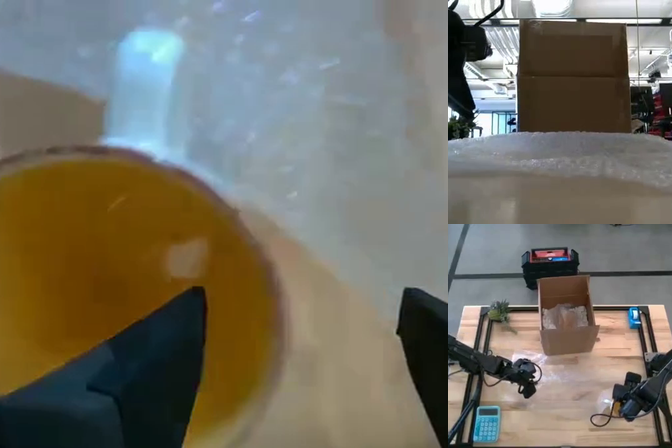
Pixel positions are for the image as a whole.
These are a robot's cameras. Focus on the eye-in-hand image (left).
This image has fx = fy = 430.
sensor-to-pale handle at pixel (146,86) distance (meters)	0.171
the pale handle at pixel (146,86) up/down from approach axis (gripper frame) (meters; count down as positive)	-0.053
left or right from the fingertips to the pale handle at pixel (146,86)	left
